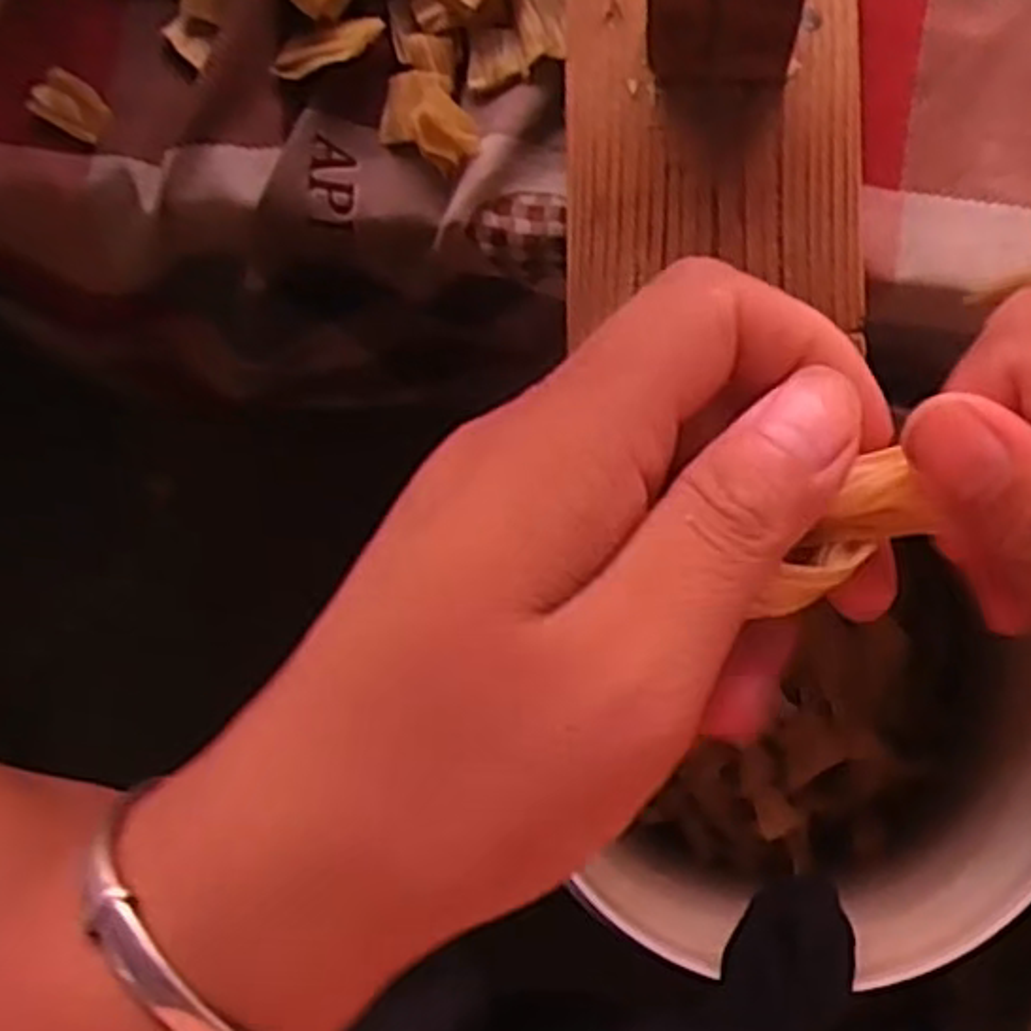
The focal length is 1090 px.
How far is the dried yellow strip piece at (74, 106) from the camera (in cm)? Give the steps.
Edges: (33, 84), (108, 130)
Actual size ≈ 2.8 cm
Size in pixels = √((108 - 33)² + (130 - 84)²) = 88 px
Distance from the camera = focal length · actual size / size in pixels = 1090 · 2.8 / 88 = 34.7 cm
